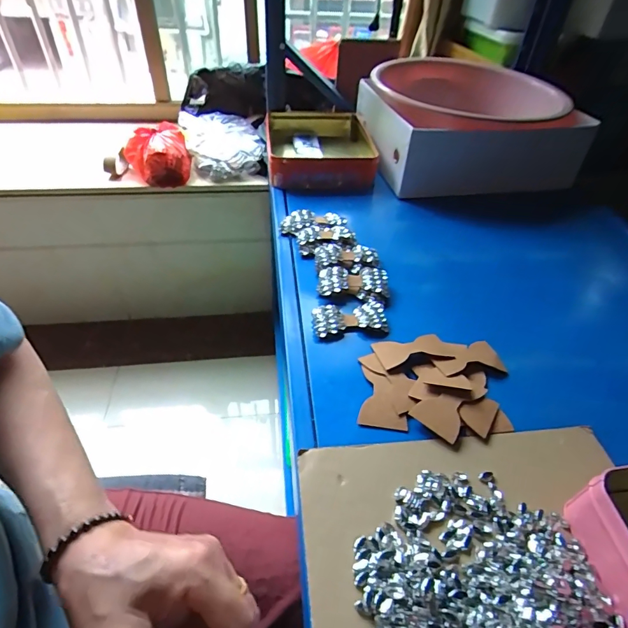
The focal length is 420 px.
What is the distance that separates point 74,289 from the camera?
1.35m

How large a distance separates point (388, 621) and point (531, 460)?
0.20 metres

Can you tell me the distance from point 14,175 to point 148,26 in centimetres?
70.0

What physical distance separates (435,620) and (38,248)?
55.56 inches

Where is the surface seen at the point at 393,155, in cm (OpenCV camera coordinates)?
(14.7, -29.3, 77.0)

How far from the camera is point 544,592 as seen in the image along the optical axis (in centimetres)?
29.5

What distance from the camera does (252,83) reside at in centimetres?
123.8

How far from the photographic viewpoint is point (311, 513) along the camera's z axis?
13.45 inches

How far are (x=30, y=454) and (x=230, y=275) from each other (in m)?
1.17

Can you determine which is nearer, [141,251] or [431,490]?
[431,490]

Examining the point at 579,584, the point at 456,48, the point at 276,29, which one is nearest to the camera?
the point at 579,584

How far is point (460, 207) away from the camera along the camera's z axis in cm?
81.9

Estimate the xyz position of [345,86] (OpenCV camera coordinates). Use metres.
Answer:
(0.076, -0.546, 0.995)

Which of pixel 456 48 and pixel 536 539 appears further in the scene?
pixel 456 48

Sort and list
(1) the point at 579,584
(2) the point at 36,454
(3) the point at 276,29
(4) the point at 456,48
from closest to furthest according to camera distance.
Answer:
1. (2) the point at 36,454
2. (1) the point at 579,584
3. (3) the point at 276,29
4. (4) the point at 456,48

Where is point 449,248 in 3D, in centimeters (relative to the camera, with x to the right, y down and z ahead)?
(21.3, -10.2, 65.1)

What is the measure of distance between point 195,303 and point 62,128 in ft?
2.47

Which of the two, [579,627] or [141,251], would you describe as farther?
[141,251]

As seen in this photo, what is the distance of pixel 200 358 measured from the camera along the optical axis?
1326 millimetres

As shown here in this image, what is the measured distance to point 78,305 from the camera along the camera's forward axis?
4.511 ft

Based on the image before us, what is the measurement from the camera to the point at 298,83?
1199mm

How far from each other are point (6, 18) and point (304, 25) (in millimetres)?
1020

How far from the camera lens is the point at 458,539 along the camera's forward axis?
1.091 feet
